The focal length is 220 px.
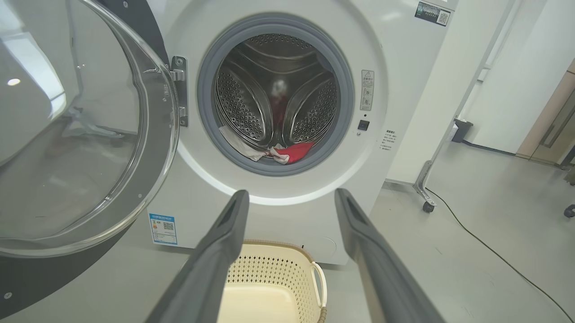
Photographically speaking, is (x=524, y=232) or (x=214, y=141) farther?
(x=524, y=232)

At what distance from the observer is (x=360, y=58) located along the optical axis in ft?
1.22

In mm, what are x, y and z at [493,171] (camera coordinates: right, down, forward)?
(1787, 3, 1860)

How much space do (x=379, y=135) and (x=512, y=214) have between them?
141.5 centimetres

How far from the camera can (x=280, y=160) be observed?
503 mm

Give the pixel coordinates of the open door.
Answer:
(76, 134)

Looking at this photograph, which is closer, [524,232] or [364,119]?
[364,119]

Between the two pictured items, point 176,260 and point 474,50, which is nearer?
point 176,260

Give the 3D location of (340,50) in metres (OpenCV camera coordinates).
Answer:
(0.087, -0.202, 0.364)

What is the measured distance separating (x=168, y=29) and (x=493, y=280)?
3.850 feet

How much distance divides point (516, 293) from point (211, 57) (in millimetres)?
1154

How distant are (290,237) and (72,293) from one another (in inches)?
18.74

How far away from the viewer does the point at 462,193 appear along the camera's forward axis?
1.31m

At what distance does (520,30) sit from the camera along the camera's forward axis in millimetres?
1986

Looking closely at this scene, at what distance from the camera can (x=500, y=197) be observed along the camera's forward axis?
1395 mm

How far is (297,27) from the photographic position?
13.63 inches

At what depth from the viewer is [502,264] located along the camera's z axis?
82.9cm

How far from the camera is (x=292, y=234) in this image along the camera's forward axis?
0.54 metres
